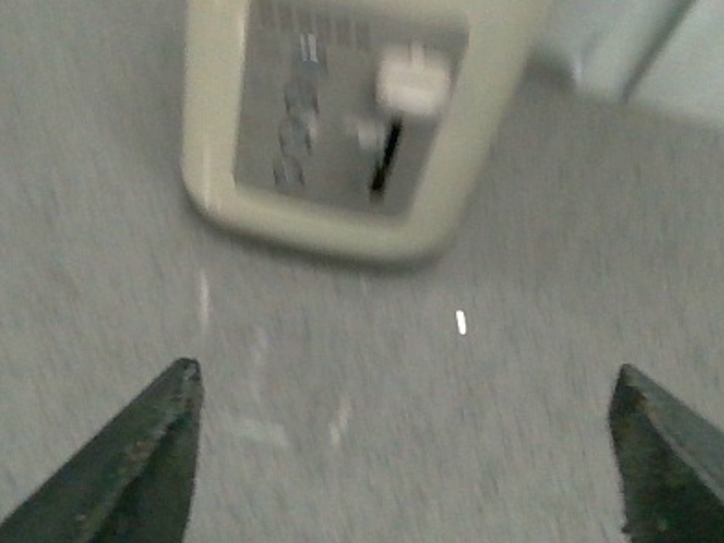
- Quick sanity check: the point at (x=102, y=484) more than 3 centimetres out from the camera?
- yep
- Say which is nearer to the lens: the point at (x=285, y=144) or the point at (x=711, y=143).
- the point at (x=285, y=144)
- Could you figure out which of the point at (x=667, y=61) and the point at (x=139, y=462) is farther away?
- the point at (x=667, y=61)
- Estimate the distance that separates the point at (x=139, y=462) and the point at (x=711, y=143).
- ~58.7 centimetres
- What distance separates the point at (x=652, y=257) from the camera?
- ~46.5 centimetres
